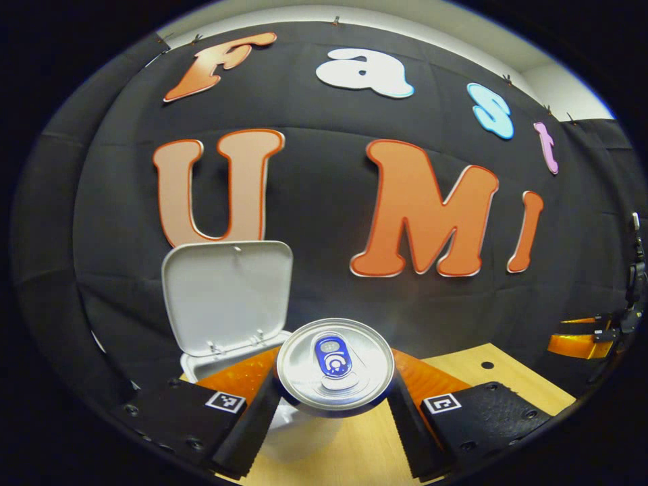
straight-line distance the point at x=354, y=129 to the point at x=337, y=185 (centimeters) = 17.2
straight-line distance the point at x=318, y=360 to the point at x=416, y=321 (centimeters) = 57.9
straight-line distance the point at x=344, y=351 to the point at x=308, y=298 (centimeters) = 39.5
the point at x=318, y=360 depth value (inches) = 4.2
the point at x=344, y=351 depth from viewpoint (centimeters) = 11.0
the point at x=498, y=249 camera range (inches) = 23.5
